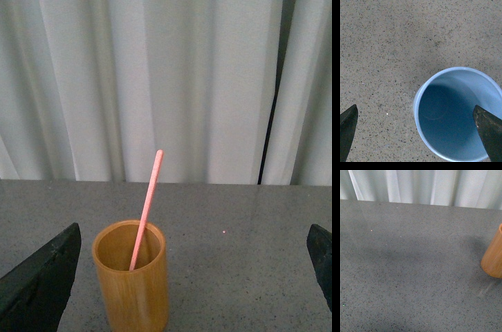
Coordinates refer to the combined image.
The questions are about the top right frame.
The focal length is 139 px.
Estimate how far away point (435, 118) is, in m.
0.210
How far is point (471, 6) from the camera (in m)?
0.242
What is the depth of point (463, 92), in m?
0.165
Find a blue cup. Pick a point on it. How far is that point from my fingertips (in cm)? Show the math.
Where the fingertips would meet: at (413, 109), depth ≈ 10.2 cm
Blue cup: at (485, 85), depth ≈ 12.4 cm
Forward = object depth - fingertip depth = 12.4 - 10.2 = 2.2 cm
Right of the fingertips ≈ 6.6 cm
Down from the fingertips ≈ -1.7 cm
Straight-line distance = √(forward² + right² + down²) = √(2.2² + 6.6² + (-1.7)²) = 7.2 cm
